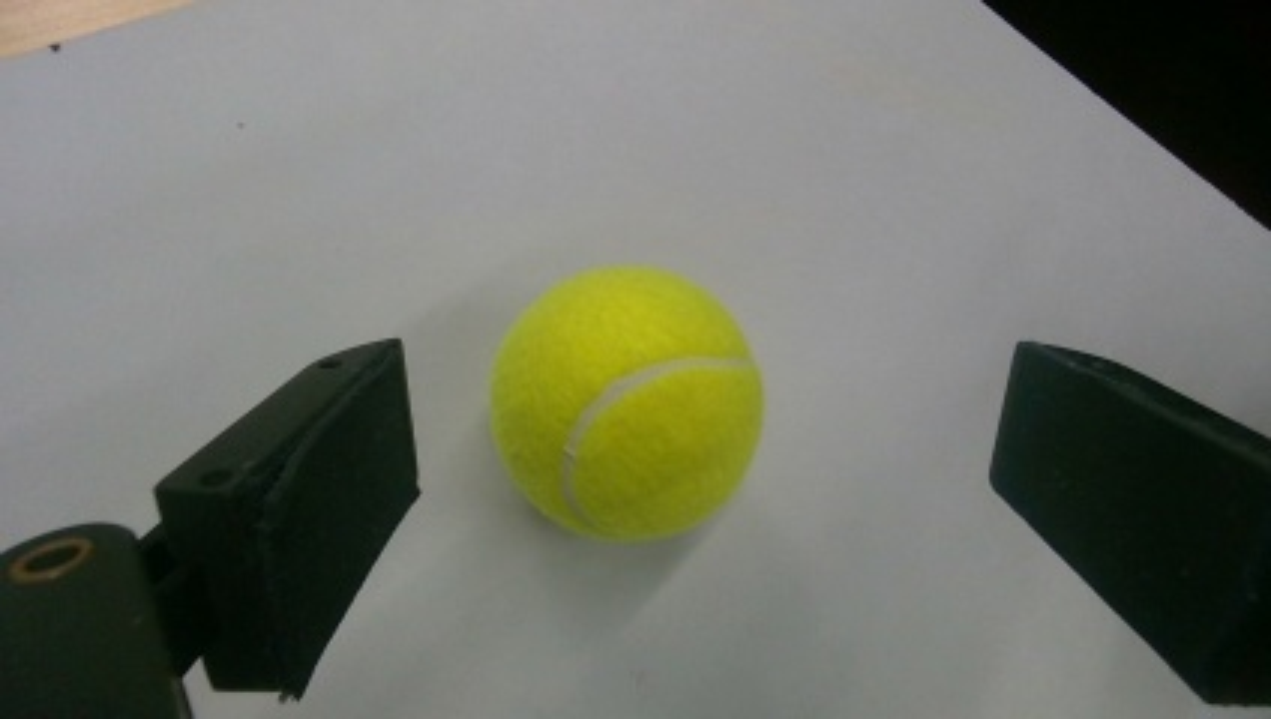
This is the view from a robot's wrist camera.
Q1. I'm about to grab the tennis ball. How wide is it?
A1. 5.9 centimetres

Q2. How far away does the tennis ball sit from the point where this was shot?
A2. 13.1 centimetres

